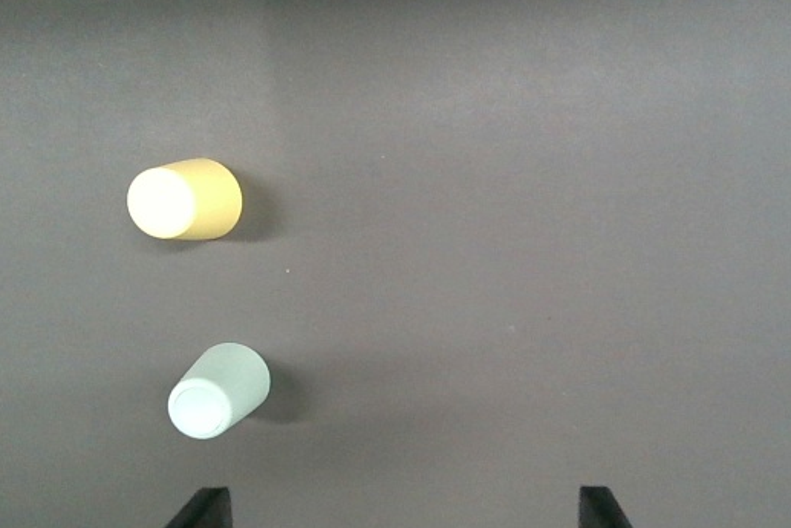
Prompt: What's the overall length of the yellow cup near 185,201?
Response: 3.9 in

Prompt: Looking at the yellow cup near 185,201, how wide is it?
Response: 2.6 in

